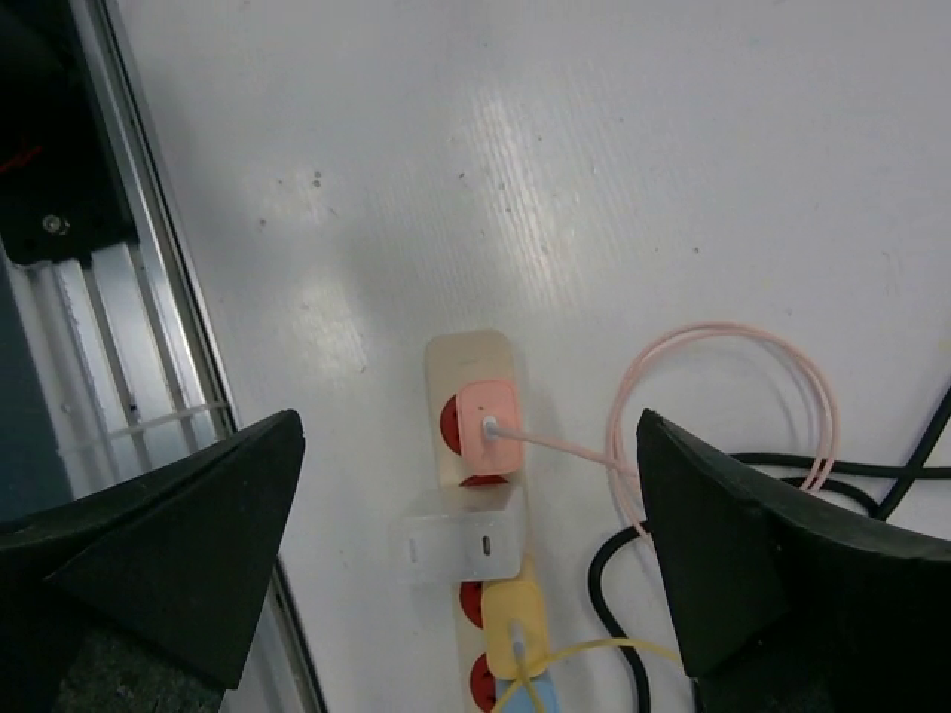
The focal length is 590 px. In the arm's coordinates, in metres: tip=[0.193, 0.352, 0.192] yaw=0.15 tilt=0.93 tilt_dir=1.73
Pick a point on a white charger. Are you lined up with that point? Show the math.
White charger: at (461, 534)
Where the gripper would land, going straight down: (480, 408)
Error right in the image ≈ -0.007 m
Error up in the image ≈ -0.052 m
Image right, in the arm's axes = (cos(yaw), sin(yaw)) = (cos(0.15), sin(0.15)) = (0.989, 0.149)
Image up, in the arm's axes = (-sin(yaw), cos(yaw)) = (-0.149, 0.989)
Move = error right * image right + error up * image up = -0.007 * (0.989, 0.149) + (-0.052) * (-0.149, 0.989) = (0.001, -0.052) m
Target = tip + move = (0.193, 0.352) + (0.001, -0.052) = (0.194, 0.300) m
Distance to move = sqrt(0.001^2 + (-0.052)^2) = 0.052 m
Lined up (within 0.02 m)? 0.052 >= 0.02, so no
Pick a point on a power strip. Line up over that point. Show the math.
Power strip: at (467, 357)
Where the gripper would land, going straight down: (480, 408)
Error right in the image ≈ -0.008 m
Error up in the image ≈ 0.026 m
Image right, in the arm's axes = (cos(yaw), sin(yaw)) = (cos(0.15), sin(0.15)) = (0.989, 0.149)
Image up, in the arm's axes = (-sin(yaw), cos(yaw)) = (-0.149, 0.989)
Move = error right * image right + error up * image up = -0.008 * (0.989, 0.149) + 0.026 * (-0.149, 0.989) = (-0.012, 0.025) m
Target = tip + move = (0.193, 0.352) + (-0.012, 0.025) = (0.181, 0.377) m
Distance to move = sqrt((-0.012)^2 + 0.025^2) = 0.028 m
Lined up before the move (within 0.02 m)? 0.028 >= 0.02, so no
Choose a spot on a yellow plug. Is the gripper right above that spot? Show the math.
Yellow plug: at (513, 602)
Where the gripper would land, going straight down: (480, 408)
Error right in the image ≈ 0.015 m
Error up in the image ≈ -0.085 m
Image right, in the arm's axes = (cos(yaw), sin(yaw)) = (cos(0.15), sin(0.15)) = (0.989, 0.149)
Image up, in the arm's axes = (-sin(yaw), cos(yaw)) = (-0.149, 0.989)
Move = error right * image right + error up * image up = 0.015 * (0.989, 0.149) + (-0.085) * (-0.149, 0.989) = (0.028, -0.082) m
Target = tip + move = (0.193, 0.352) + (0.028, -0.082) = (0.221, 0.270) m
Distance to move = sqrt(0.028^2 + (-0.082)^2) = 0.087 m
Lined up (within 0.02 m)? 0.087 >= 0.02, so no
